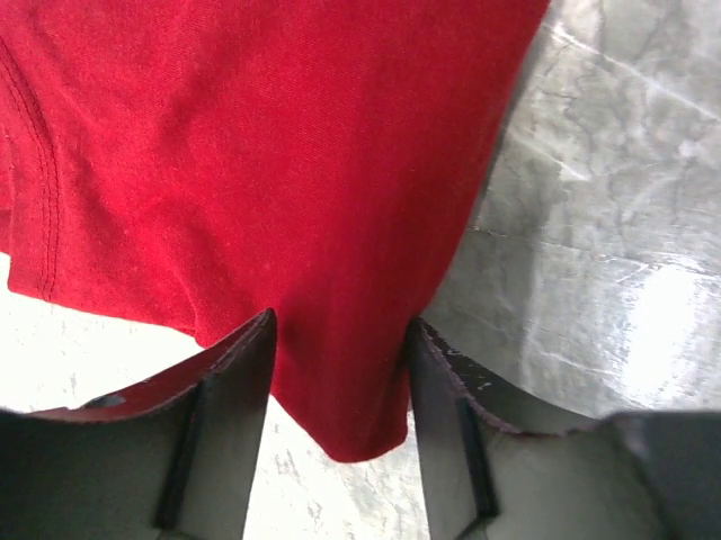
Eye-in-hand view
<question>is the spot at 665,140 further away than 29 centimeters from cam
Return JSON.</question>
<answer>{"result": false}</answer>
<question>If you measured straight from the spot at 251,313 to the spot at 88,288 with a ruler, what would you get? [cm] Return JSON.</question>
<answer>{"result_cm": 7.8}</answer>
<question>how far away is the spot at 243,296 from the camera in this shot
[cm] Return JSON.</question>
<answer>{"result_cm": 16.3}</answer>
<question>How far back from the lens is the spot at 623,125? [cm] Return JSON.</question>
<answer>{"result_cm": 12.1}</answer>
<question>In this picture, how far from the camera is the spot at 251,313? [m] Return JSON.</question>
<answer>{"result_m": 0.162}</answer>
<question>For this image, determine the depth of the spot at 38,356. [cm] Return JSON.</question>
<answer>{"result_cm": 23.8}</answer>
